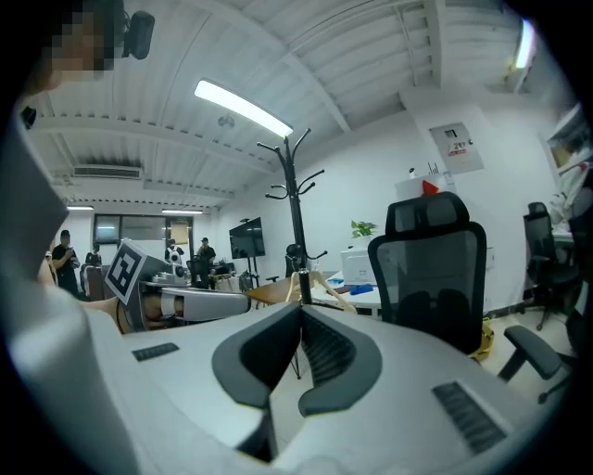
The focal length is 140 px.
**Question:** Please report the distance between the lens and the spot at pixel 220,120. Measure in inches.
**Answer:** Depth: 43.6 inches.

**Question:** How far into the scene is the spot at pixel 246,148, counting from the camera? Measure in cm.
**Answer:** It's 211.8 centimetres away.

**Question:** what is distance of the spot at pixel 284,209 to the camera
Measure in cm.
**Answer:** It's about 251.4 centimetres away.

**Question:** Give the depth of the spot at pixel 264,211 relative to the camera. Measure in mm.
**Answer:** The spot at pixel 264,211 sits about 2868 millimetres away.

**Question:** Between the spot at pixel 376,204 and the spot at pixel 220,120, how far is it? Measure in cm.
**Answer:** approx 204.1 centimetres

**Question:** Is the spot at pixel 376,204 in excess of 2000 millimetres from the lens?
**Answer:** No.

